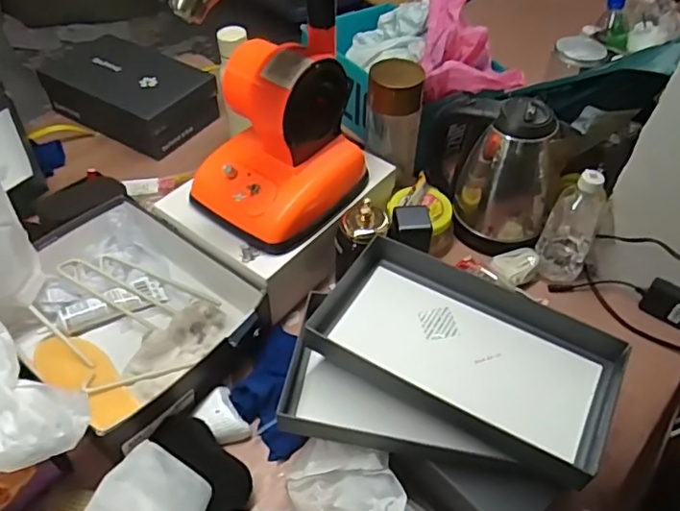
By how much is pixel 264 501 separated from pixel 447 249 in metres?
0.479

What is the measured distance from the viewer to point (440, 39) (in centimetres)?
89.8

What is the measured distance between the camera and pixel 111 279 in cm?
82.8

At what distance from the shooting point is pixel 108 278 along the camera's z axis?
828 mm

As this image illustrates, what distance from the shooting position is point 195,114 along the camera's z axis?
3.493 ft

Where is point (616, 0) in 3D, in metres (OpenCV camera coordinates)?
(0.482, -0.445, 0.986)

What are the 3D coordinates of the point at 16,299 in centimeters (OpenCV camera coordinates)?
(-41.7, 5.6, 72.8)

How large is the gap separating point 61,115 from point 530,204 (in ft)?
3.022

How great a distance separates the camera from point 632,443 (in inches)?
27.27

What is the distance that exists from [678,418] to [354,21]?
891 mm

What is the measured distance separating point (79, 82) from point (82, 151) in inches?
5.04

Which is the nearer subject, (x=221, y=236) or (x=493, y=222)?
(x=221, y=236)

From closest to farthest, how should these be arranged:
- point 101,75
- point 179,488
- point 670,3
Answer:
1. point 179,488
2. point 670,3
3. point 101,75

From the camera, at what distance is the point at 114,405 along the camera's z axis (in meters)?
0.707

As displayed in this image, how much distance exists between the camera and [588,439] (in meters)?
0.542

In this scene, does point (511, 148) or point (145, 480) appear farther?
point (511, 148)

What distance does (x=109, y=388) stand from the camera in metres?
0.724

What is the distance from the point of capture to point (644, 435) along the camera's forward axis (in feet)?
2.302

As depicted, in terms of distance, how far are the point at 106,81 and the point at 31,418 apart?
73.2cm

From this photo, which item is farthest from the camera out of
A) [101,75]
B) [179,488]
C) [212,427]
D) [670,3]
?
[101,75]

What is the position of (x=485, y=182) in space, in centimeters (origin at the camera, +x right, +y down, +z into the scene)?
(22.0, -11.1, 85.4)

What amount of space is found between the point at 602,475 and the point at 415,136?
0.536m
